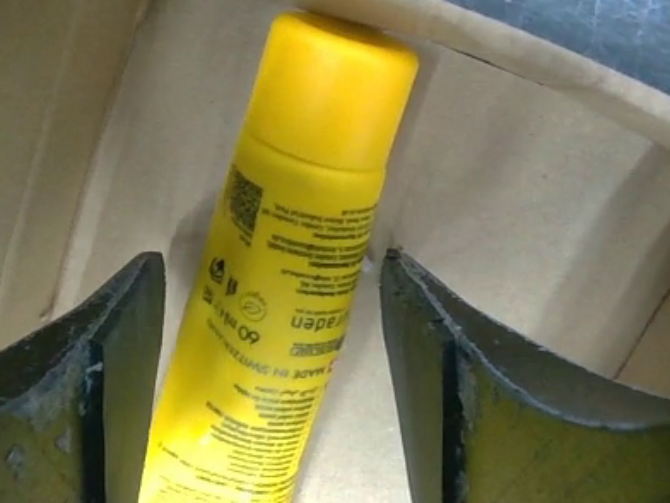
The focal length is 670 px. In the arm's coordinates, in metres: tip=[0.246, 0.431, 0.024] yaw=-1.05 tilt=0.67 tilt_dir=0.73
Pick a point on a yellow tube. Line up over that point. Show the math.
Yellow tube: at (276, 281)
Spot straight below the gripper: (272, 271)
Offset right in the picture ≈ 0.004 m
Offset up in the picture ≈ 0.006 m
Picture right, in the arm's axes = (cos(yaw), sin(yaw)) = (cos(-1.05), sin(-1.05)) = (0.498, -0.867)
Picture up, in the arm's axes = (-sin(yaw), cos(yaw)) = (0.867, 0.498)
Move = offset right * picture right + offset up * picture up = 0.004 * (0.498, -0.867) + 0.006 * (0.867, 0.498) = (0.007, 0.000) m
Goal = tip + move = (0.246, 0.431) + (0.007, 0.000) = (0.253, 0.431) m
Length of the move = sqrt(0.007^2 + 0.000^2) = 0.007 m
Already lined up (within 0.02 m)? 0.007 < 0.02, so yes
